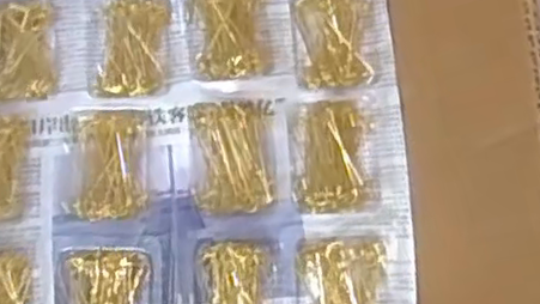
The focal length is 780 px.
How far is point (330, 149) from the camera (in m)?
0.509
